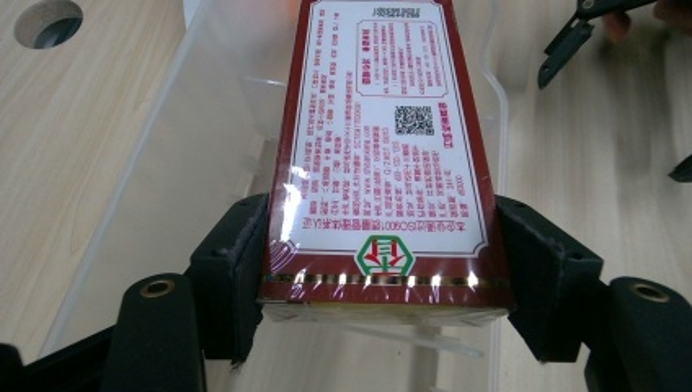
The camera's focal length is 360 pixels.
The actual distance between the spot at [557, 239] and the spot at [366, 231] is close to 3.8 cm.
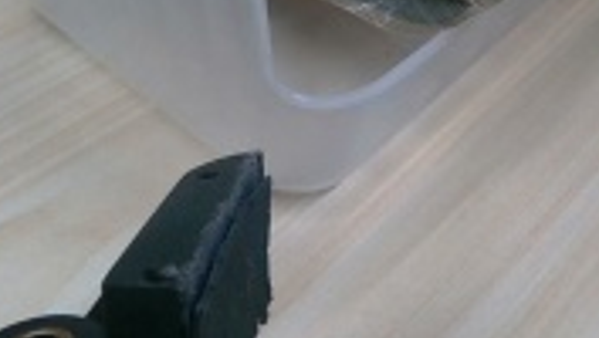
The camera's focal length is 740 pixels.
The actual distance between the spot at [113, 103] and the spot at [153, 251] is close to 16.8 cm.
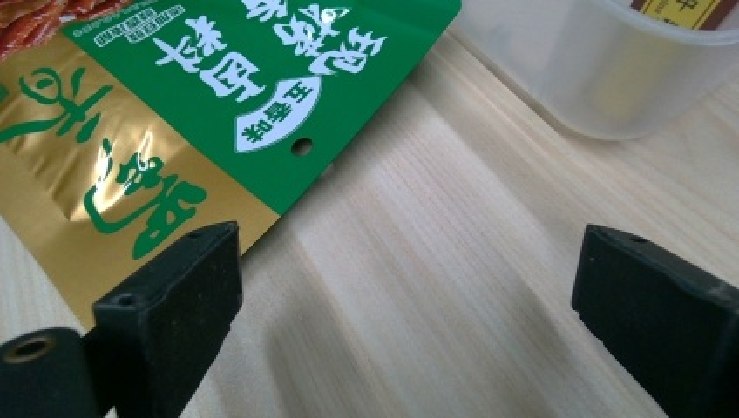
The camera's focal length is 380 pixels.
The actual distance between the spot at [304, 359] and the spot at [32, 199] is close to 10.6 cm.
